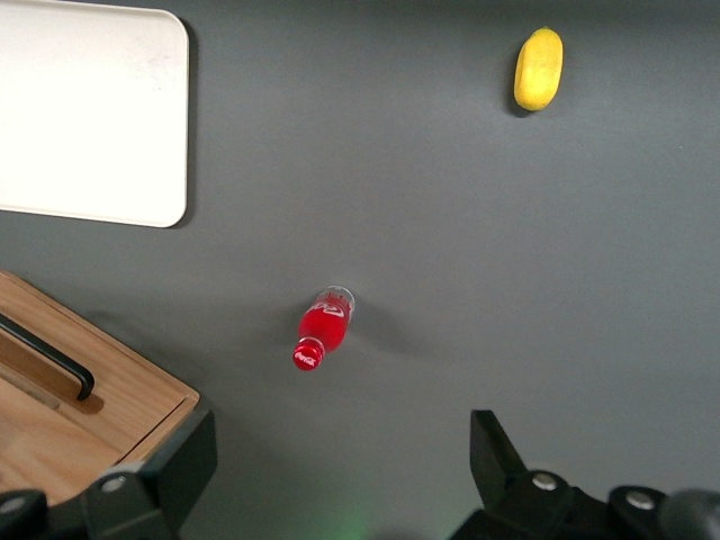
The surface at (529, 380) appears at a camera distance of 0.610 m.
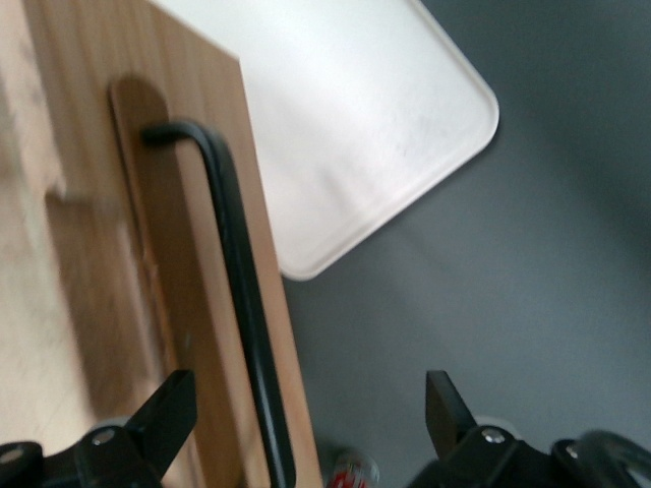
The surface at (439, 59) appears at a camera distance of 0.363 m.
